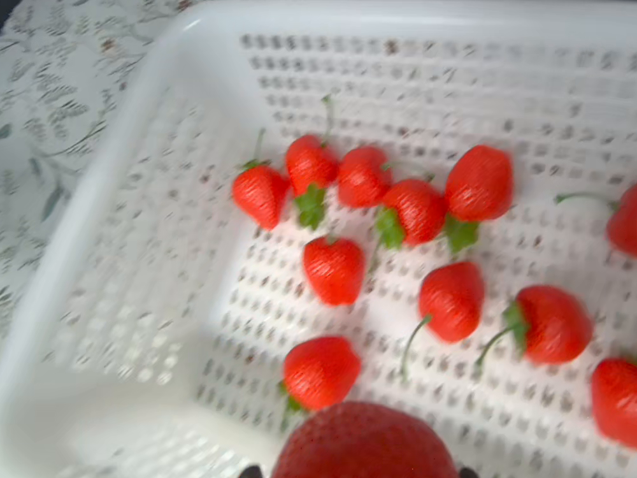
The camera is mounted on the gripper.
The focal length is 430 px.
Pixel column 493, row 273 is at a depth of 253 mm.
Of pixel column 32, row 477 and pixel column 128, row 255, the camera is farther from pixel column 128, row 255.
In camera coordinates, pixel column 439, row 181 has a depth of 285 mm.
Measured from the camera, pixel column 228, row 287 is 328 mm away.
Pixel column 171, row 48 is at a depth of 262 mm.
